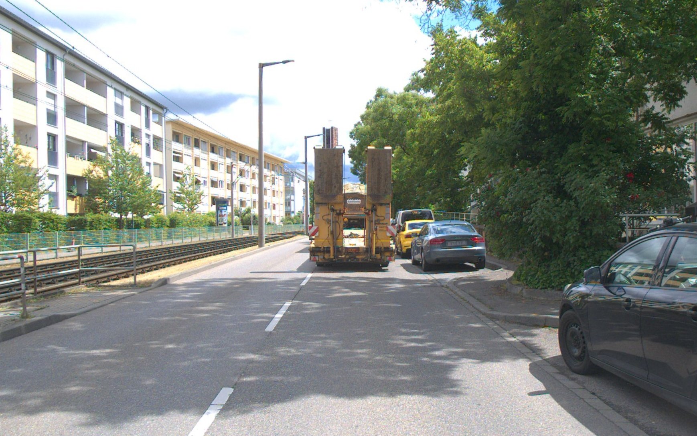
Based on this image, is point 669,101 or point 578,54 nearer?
point 578,54

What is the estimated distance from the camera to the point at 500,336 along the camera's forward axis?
329 inches

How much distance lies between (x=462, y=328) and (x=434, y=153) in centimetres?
2970

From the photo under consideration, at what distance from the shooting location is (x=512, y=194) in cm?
1126

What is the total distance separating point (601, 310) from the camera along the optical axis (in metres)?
5.95

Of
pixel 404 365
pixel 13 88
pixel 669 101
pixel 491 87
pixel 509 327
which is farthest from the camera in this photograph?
pixel 13 88

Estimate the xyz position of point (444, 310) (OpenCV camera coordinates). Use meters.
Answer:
(1.61, 1.46, 10.76)

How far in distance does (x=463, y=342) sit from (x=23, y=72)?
4197cm

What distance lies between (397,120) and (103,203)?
24.3m

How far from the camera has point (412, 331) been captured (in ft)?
29.1

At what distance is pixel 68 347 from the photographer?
7690 millimetres

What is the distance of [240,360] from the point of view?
278 inches

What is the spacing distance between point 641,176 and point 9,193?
104ft

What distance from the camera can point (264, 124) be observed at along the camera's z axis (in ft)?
117

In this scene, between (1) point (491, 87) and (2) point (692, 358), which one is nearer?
(2) point (692, 358)

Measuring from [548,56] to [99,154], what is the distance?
4965 cm

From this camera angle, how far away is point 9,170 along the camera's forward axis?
110ft

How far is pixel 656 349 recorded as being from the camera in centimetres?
489

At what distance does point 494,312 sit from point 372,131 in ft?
106

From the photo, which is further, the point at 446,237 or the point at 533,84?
the point at 446,237

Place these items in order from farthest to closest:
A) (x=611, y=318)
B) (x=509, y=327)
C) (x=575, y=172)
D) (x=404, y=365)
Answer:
(x=575, y=172)
(x=509, y=327)
(x=404, y=365)
(x=611, y=318)

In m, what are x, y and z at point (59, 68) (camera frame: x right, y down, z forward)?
(-20.69, -10.19, 46.73)

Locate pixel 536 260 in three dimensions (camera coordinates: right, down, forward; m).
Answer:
(3.48, 0.74, 11.95)
